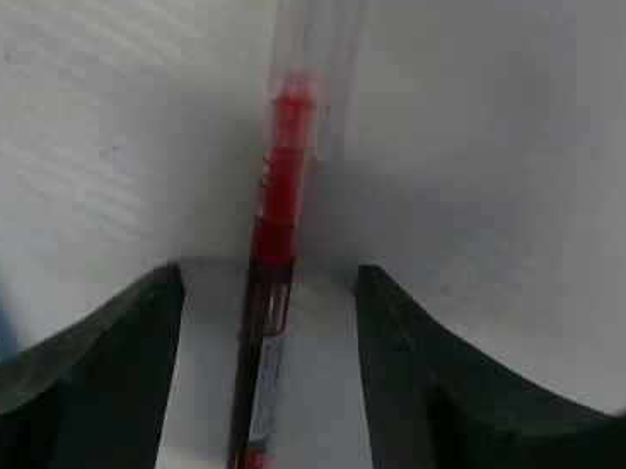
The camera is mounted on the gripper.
Let me know the depth of the spot at (331,98). Measure in centimeters.
13.0
Let me know the depth of the spot at (555,297). Measure in centimeters.
15.1
Let me know the depth of the spot at (69,9). Measure in centimeters.
12.2
